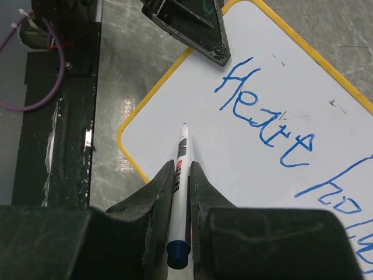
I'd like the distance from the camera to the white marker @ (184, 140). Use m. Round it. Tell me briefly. The white marker @ (184, 140) appears at a camera distance of 0.17 metres.
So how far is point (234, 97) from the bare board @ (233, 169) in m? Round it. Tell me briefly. A string stretched from point (234, 97) to the bare board @ (233, 169) would measure 0.07 metres.
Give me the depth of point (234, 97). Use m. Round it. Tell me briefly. From the lens, point (234, 97) is about 0.23 metres away.
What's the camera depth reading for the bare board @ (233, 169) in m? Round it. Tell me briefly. Along the camera's viewing axis, the bare board @ (233, 169) is 0.24 metres out.
